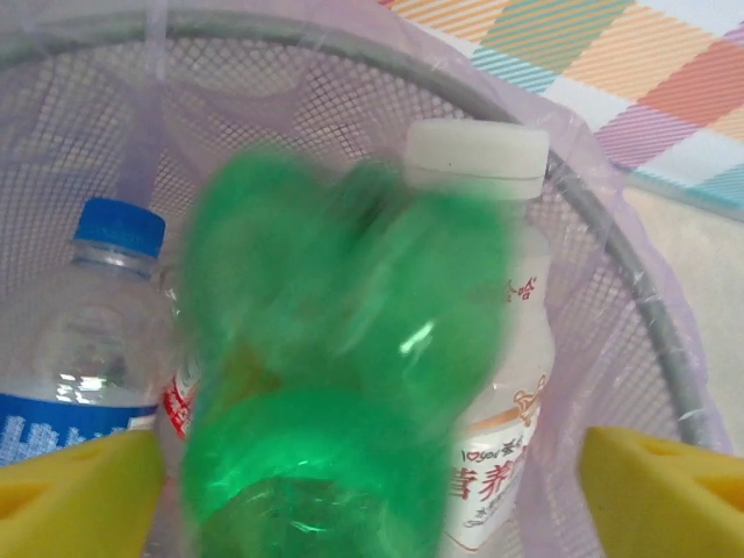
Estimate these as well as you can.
[INFO] forward reach from the fingertips to the bin seen at (314,104): 9.5 centimetres
[INFO] the bin seen at (314,104) lateral offset relative to the gripper: left: 1.8 centimetres
